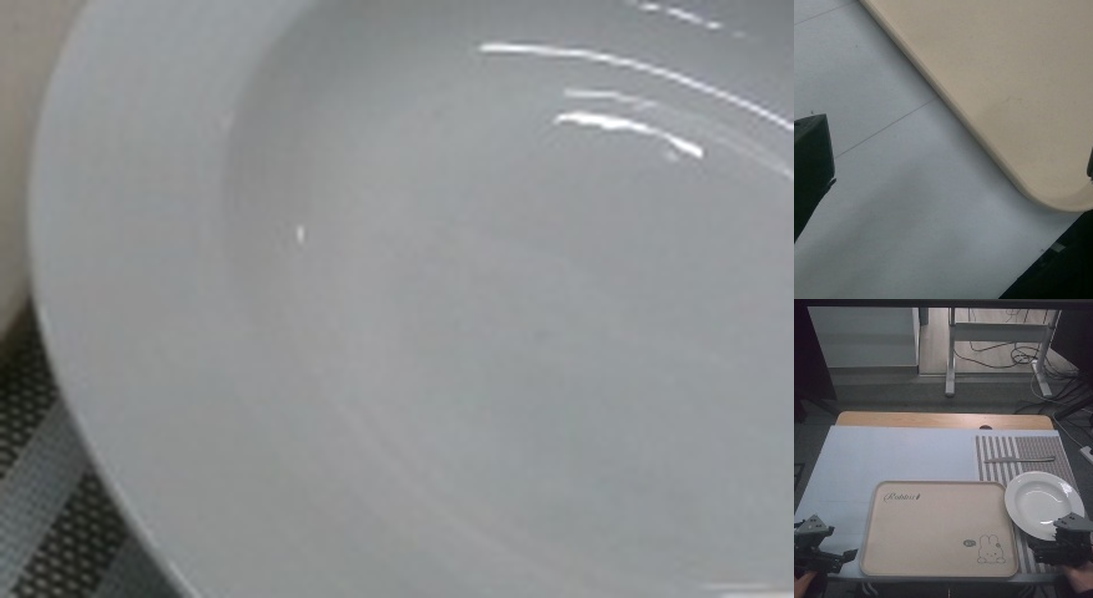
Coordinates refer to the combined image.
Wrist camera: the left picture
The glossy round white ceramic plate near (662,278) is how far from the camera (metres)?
~0.192 metres

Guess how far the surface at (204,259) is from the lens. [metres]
~0.148 metres

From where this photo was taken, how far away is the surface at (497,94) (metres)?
~0.208 metres

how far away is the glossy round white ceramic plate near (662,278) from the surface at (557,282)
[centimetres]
~2.0 centimetres

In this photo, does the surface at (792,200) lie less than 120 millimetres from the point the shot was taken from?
no

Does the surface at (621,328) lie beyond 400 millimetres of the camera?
no

